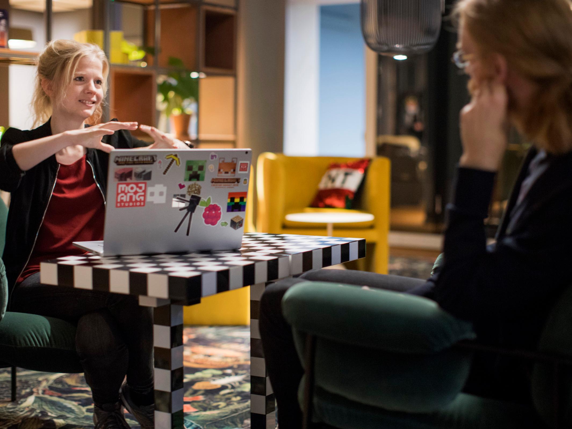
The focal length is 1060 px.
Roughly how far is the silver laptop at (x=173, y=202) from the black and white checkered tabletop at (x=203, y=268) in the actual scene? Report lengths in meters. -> approximately 0.22 meters
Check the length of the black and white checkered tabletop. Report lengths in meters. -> approximately 0.84 meters
